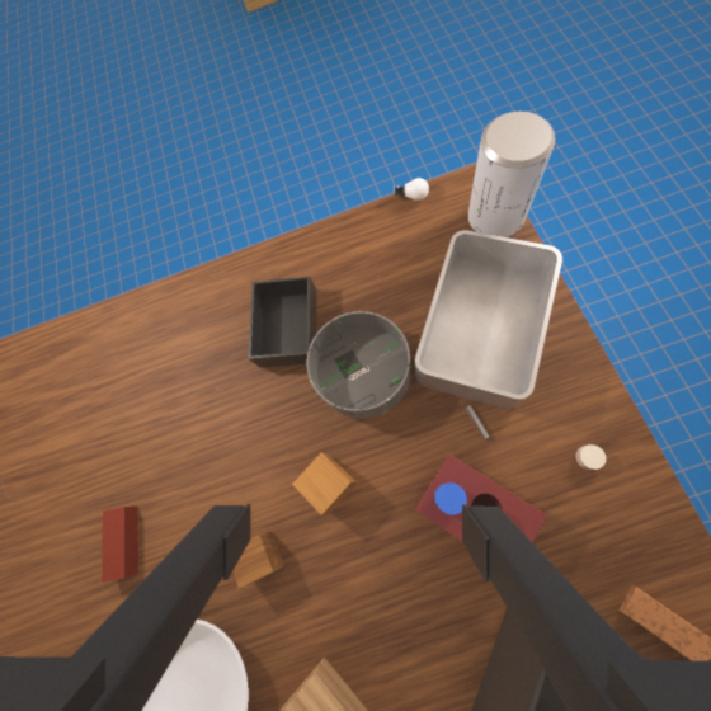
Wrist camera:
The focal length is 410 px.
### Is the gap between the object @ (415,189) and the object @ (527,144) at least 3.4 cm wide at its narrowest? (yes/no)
yes

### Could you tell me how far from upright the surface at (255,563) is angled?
90°

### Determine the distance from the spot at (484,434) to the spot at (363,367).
14.4 cm

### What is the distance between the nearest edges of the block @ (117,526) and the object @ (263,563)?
11.5 cm

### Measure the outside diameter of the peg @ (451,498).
2.5 cm

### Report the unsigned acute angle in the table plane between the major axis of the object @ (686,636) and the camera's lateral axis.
36°

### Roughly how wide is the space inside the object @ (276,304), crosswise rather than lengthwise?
6.3 cm

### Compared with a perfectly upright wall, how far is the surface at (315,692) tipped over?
90°

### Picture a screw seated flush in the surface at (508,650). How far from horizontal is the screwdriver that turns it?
0°

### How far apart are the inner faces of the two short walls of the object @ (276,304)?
8.9 cm

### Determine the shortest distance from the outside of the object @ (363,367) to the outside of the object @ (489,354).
0.5 cm

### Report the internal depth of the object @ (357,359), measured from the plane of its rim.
3.8 cm

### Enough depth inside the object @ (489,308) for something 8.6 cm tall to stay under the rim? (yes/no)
no

